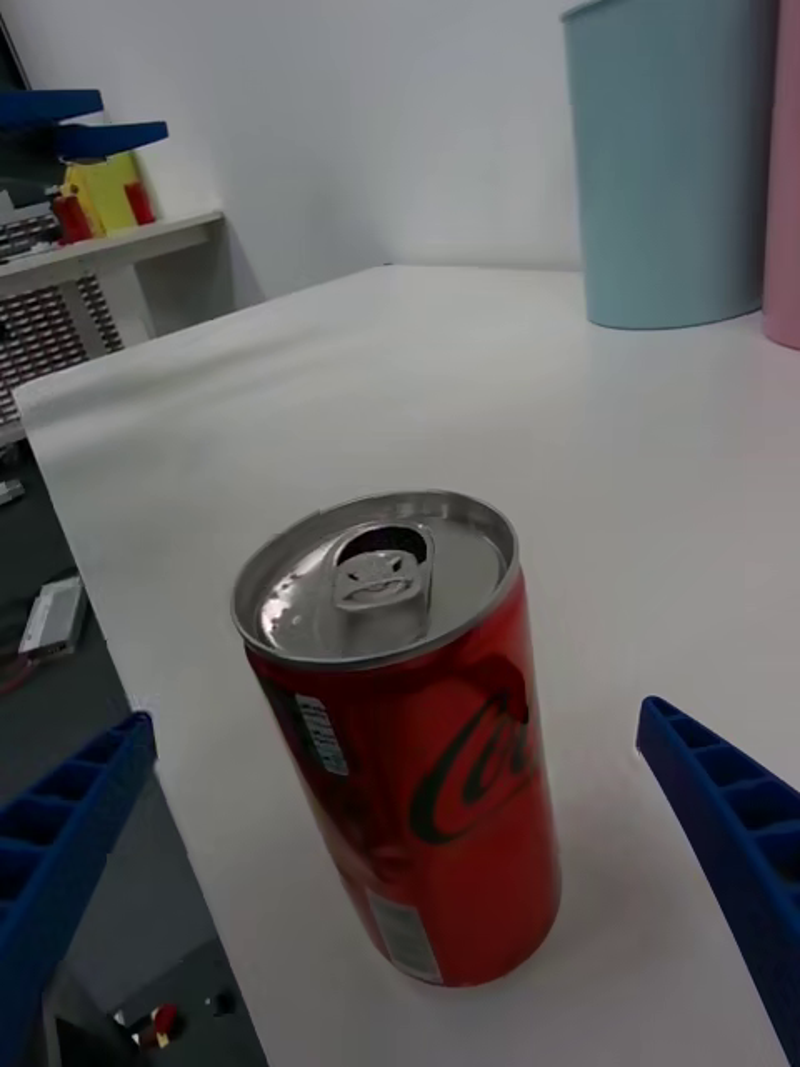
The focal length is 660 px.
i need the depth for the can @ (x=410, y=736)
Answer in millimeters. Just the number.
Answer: 104
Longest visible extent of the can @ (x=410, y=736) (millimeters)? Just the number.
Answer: 109
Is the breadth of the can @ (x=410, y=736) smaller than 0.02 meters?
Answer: no
